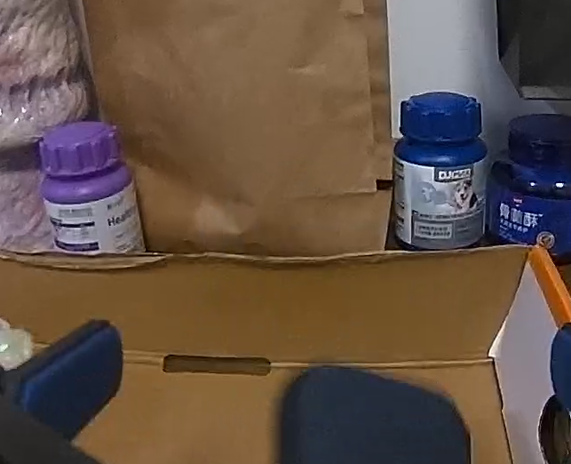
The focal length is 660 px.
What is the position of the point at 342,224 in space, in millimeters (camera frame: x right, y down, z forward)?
(36, -5, 422)

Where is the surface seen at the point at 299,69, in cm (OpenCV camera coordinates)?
(0.8, -9.7, 38.8)

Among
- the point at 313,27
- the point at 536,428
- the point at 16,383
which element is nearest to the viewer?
the point at 16,383

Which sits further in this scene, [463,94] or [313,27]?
[463,94]

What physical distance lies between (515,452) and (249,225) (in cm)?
22.9

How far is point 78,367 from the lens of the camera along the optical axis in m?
0.115

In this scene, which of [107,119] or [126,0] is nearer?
[126,0]

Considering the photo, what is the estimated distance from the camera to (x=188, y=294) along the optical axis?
0.328 meters

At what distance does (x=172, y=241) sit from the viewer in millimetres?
453

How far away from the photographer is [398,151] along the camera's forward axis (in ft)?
1.392

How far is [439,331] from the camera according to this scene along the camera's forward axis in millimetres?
317

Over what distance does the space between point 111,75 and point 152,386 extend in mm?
223

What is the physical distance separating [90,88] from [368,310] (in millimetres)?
275

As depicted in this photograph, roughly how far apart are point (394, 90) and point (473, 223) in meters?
0.110

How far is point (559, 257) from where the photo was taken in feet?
1.304

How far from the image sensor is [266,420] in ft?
1.001

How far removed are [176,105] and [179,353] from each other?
0.164 m

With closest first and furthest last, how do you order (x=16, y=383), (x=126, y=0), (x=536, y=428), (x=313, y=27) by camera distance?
(x=16, y=383) < (x=536, y=428) < (x=313, y=27) < (x=126, y=0)

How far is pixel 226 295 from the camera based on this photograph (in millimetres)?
324

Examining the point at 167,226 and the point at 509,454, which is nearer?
the point at 509,454

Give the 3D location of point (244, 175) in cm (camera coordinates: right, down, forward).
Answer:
(-2.6, -3.5, 41.8)

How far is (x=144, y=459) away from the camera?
286 mm

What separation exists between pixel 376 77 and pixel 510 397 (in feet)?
0.724
